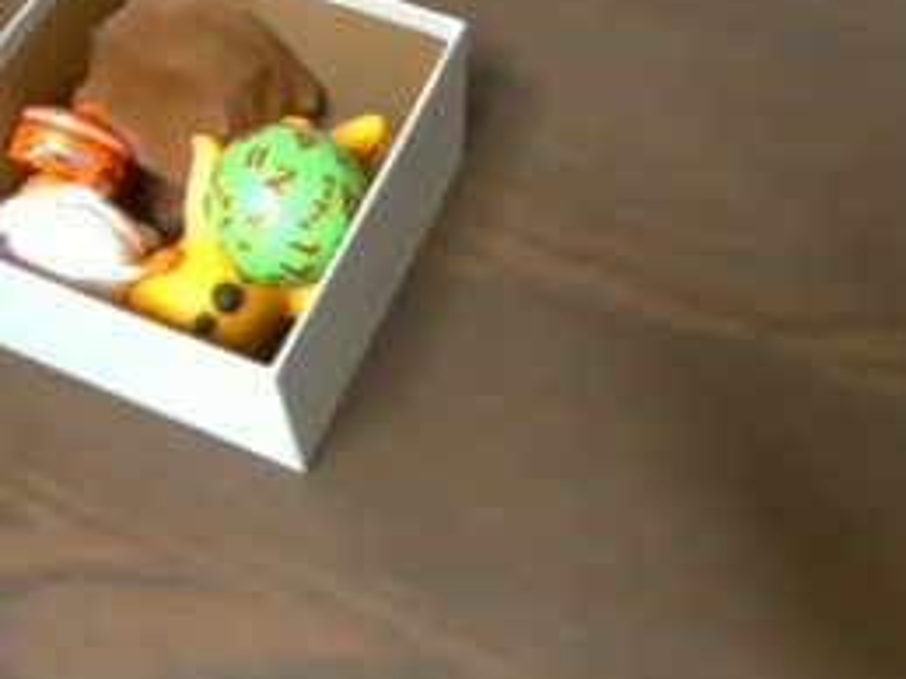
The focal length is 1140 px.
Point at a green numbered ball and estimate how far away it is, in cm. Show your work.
Pixel: (288, 180)
Edges: (248, 281), (310, 132)
Apparent size = √((310 − 248)² + (281 − 132)²) = 161 px
Physical size ≈ 6.2 cm
Distance from the camera = focal length × physical size / apparent size = 1140 × 6.2 / 161 = 43.9 cm
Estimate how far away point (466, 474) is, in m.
0.497
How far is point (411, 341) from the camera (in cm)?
53.1
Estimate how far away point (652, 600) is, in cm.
46.9
